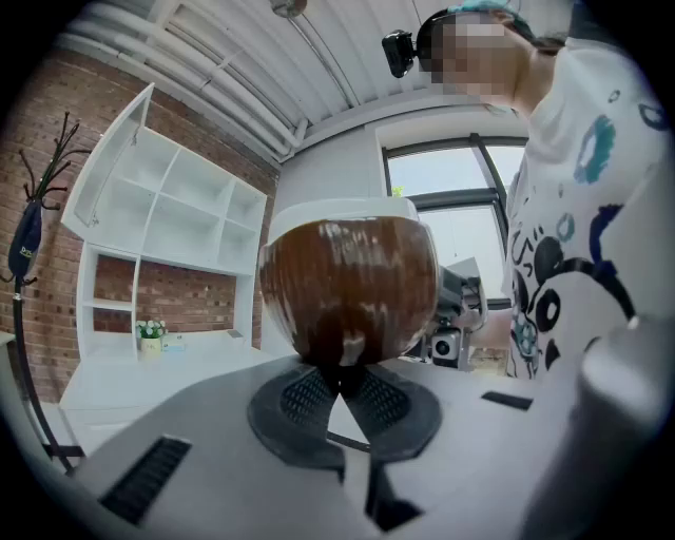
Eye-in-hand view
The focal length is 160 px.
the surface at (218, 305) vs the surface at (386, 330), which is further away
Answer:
surface at (218, 305)
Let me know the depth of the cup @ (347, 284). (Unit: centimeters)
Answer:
6.7
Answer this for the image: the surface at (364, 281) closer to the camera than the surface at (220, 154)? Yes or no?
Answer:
Yes
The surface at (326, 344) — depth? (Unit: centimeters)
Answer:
7.7
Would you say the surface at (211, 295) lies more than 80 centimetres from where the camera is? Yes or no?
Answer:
Yes
